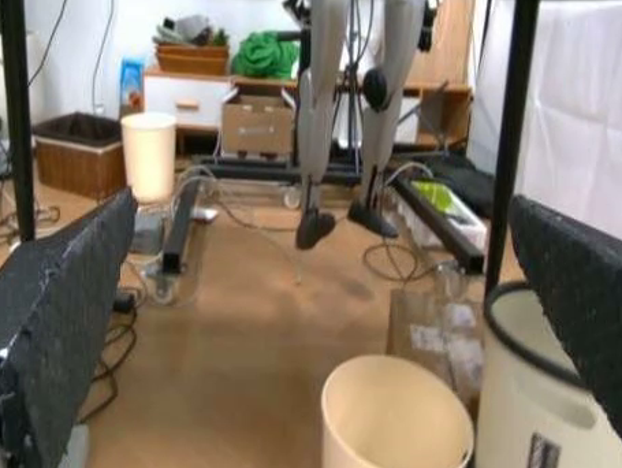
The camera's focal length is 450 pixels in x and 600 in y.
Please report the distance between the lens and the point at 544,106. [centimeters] 193.7cm
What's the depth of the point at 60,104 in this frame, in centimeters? 252.8cm
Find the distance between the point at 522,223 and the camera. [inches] 4.7in
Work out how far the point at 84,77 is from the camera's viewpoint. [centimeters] 250.9cm
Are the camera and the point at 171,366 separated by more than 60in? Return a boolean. false
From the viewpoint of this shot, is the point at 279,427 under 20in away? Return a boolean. false
